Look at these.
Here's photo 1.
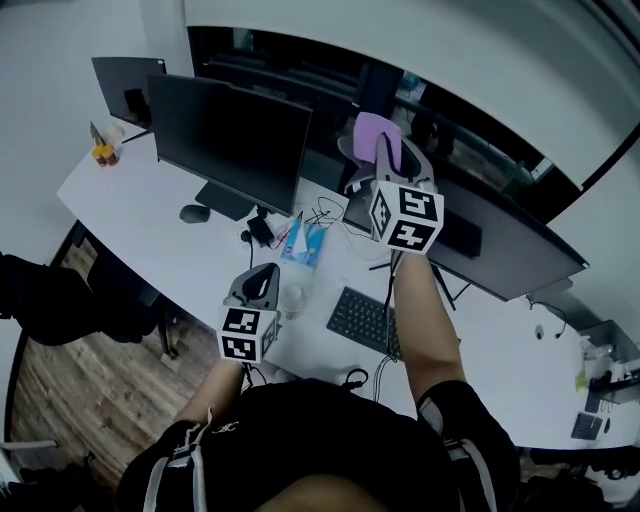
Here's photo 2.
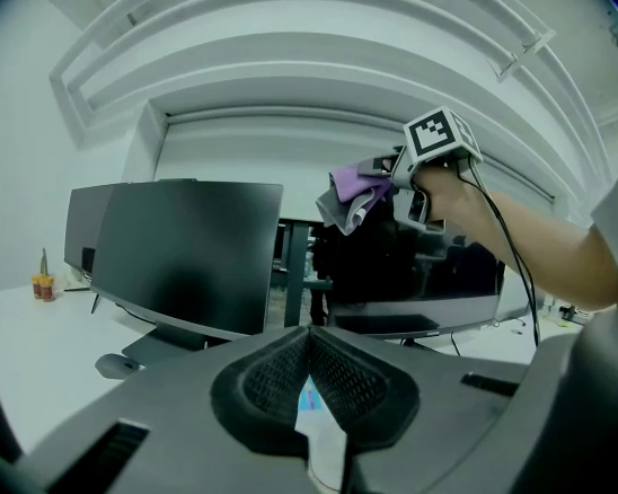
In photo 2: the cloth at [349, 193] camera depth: 11.5 in
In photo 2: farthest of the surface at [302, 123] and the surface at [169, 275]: The surface at [302, 123]
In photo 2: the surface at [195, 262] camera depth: 12.5 in
